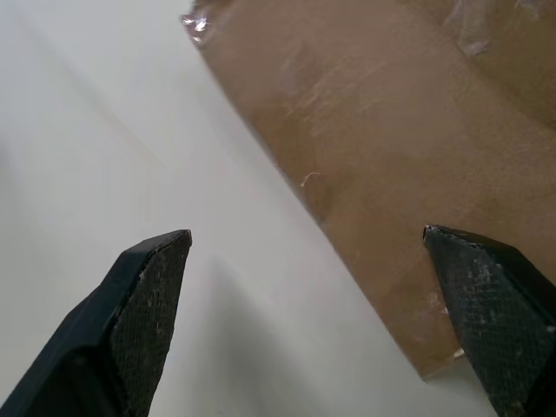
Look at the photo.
From the lens, the surface at [157, 356] is about 8 cm away.
From the lens, the surface at [464, 170] is about 10 cm away.
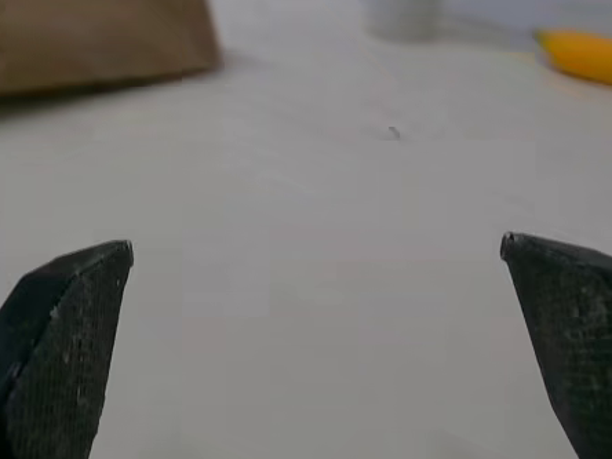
From the lens, the surface at [593, 450] is about 8 cm away.
From the lens, the surface at [600, 455] is about 8 cm away.
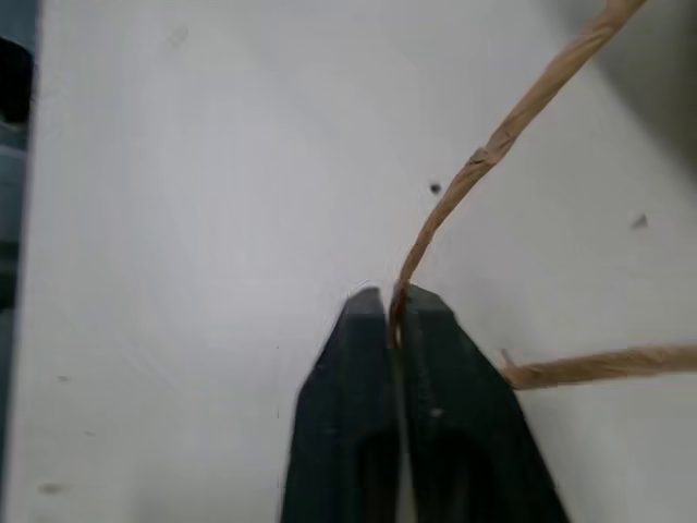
From the lens, the surface at [220, 427] is about 10 cm away.
From the lens, the surface at [423, 386] is about 7 cm away.
